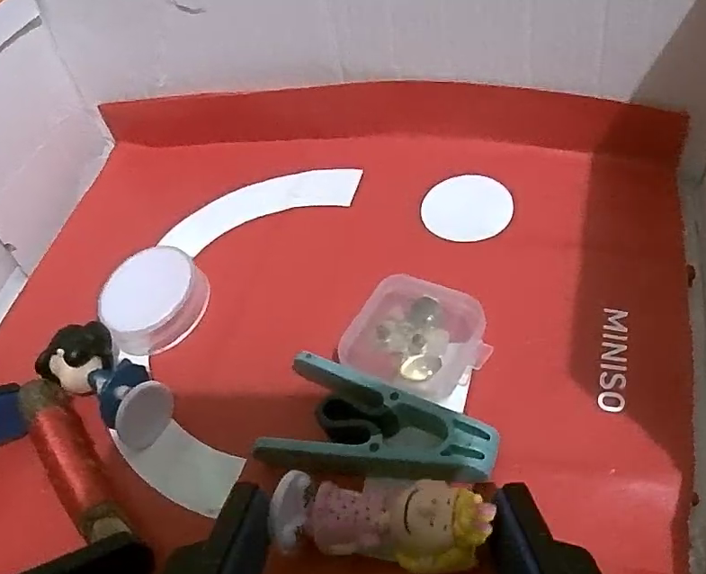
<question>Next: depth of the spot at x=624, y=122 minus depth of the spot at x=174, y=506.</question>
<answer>approx. 3.6 cm</answer>
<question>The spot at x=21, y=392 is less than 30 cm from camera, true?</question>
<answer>yep</answer>
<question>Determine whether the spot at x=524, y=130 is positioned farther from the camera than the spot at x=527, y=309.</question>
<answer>yep</answer>
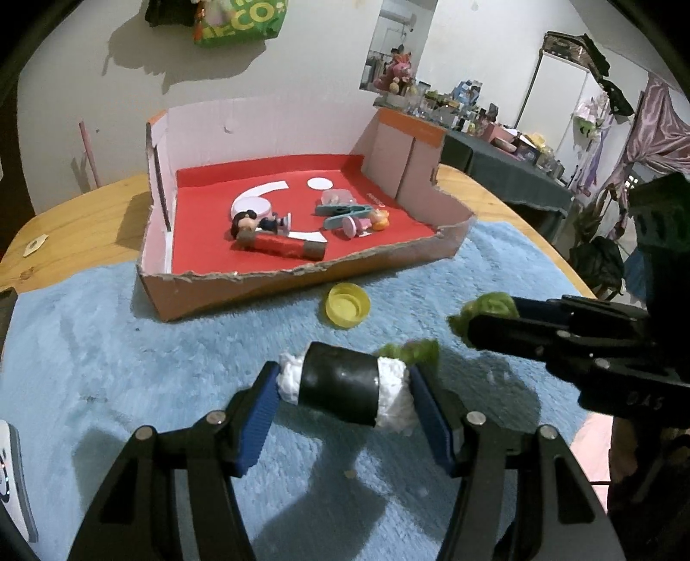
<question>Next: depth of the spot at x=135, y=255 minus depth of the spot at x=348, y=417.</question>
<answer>approx. 7.9 cm</answer>
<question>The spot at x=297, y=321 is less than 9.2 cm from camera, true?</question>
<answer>nope</answer>
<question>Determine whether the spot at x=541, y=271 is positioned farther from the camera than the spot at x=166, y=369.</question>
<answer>yep</answer>
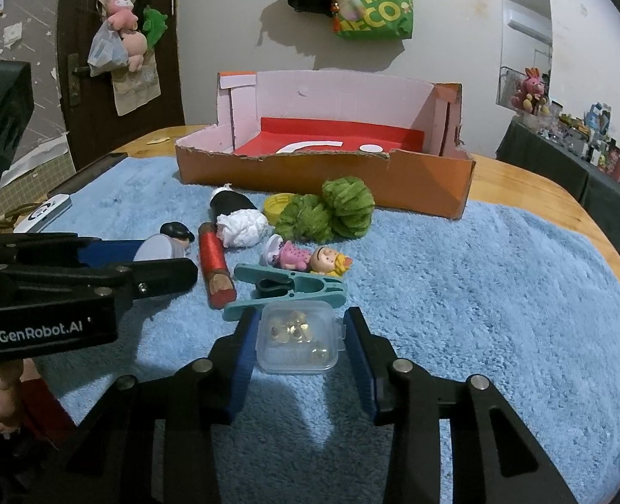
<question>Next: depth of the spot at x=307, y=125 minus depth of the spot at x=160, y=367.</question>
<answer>approx. 26.9 cm</answer>
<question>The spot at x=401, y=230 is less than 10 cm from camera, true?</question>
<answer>nope</answer>
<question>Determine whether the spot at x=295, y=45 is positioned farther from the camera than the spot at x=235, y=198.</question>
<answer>yep</answer>
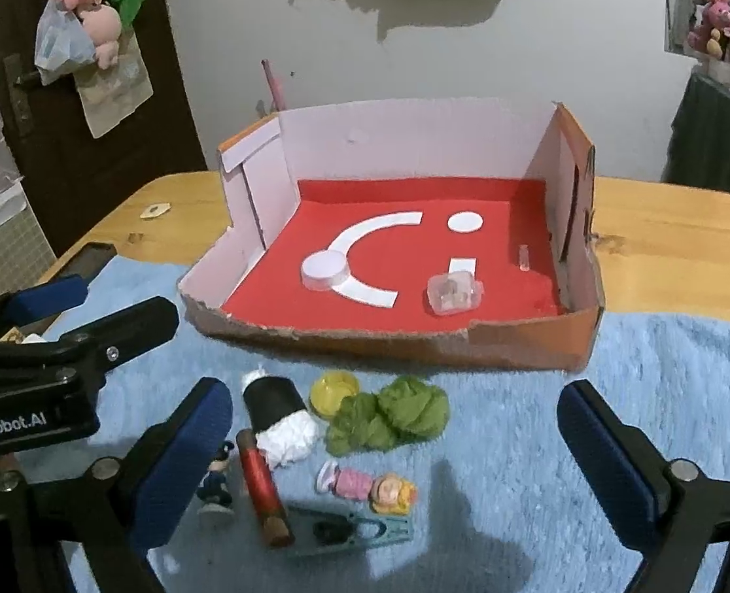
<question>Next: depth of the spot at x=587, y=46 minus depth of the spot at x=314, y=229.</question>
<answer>approx. 47.4 cm</answer>
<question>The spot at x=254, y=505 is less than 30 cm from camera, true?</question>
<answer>yep</answer>
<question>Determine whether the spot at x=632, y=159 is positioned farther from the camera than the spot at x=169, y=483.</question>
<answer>yep</answer>
